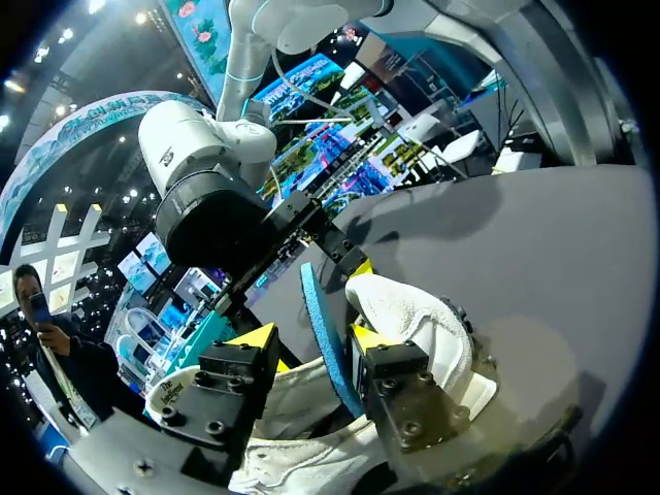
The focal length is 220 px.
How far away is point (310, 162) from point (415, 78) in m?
1.577

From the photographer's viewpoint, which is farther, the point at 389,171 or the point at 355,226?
the point at 389,171

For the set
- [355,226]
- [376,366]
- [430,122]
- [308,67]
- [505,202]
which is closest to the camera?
[376,366]

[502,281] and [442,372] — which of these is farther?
[502,281]

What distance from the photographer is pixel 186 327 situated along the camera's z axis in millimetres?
4481

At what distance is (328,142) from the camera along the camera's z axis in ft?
8.153

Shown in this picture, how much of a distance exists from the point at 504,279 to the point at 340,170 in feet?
8.315

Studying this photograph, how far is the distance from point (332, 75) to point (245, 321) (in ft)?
9.740

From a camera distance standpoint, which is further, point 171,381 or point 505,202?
point 505,202

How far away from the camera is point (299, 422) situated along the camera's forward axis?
0.134 meters

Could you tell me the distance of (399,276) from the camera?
0.979 feet

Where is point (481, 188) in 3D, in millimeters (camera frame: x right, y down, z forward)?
(245, -91, 264)

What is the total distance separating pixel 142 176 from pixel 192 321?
4062mm

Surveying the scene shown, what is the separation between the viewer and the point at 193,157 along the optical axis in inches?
6.46

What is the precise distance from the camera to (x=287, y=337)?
1.417 ft

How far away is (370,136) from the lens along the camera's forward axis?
97.85 inches

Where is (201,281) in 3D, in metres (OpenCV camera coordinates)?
(-3.292, 0.927, 5.238)

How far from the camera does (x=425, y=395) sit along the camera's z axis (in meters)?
0.056

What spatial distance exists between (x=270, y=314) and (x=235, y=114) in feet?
1.990

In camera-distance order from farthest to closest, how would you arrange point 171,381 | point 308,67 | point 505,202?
1. point 308,67
2. point 505,202
3. point 171,381

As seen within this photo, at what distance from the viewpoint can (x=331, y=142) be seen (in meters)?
2.486

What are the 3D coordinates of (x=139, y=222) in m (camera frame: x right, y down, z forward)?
(-5.354, -0.721, 4.690)

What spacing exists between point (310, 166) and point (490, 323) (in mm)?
2595
